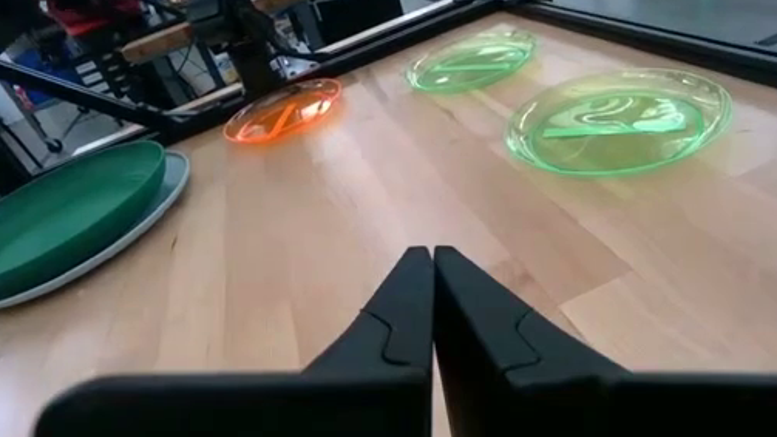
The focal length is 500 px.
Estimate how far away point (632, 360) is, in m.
0.235
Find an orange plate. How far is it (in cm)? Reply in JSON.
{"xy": [291, 110], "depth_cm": 63.4}
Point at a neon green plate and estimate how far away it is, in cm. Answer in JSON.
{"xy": [618, 122], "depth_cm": 40.1}
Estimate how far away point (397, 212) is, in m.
0.394
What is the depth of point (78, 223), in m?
0.551
